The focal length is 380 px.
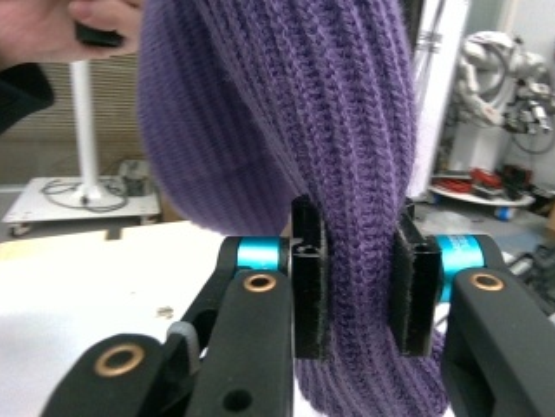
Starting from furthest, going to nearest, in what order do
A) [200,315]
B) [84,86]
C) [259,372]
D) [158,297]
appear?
[84,86], [158,297], [200,315], [259,372]

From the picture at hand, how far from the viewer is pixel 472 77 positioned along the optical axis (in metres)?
2.406

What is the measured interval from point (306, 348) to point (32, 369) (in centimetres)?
33.2

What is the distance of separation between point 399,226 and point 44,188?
2.470 m

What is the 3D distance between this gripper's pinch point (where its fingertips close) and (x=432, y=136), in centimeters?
232.8

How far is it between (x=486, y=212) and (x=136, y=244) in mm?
2832

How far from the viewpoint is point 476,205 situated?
9.387 feet

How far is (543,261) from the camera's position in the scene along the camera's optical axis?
130.5cm

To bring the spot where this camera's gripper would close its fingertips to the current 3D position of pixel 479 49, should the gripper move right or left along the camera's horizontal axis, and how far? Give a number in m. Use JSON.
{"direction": "right", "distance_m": 1.353}

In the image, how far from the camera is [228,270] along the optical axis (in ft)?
0.264

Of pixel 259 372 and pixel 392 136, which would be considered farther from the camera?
pixel 392 136

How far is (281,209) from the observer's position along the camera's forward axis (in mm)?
127

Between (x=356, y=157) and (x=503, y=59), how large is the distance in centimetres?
304.7

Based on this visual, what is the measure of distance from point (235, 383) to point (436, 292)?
4.8cm

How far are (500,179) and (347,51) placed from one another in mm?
3158

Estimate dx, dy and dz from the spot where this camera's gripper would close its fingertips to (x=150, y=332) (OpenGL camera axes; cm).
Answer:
(-14.0, -11.2, -26.0)

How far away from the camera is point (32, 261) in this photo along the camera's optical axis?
18.96 inches

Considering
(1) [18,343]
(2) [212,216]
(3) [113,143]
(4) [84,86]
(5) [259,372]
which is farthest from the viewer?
(3) [113,143]

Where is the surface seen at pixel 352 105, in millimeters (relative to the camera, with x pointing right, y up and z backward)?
(16, 22, -79)

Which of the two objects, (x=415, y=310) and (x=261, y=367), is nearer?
(x=261, y=367)

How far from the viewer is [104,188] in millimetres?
2191

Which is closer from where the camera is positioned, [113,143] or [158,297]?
[158,297]

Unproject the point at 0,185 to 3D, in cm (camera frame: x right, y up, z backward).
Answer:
(-153.9, 13.1, -223.8)

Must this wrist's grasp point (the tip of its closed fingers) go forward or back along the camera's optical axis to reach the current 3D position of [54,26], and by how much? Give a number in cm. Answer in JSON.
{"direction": "forward", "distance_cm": 10.9}

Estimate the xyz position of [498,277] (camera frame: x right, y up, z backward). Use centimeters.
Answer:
(4.2, -1.3, -6.8)

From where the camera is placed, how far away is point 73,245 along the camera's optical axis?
0.526 m

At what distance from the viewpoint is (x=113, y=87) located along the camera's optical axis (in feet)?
7.420
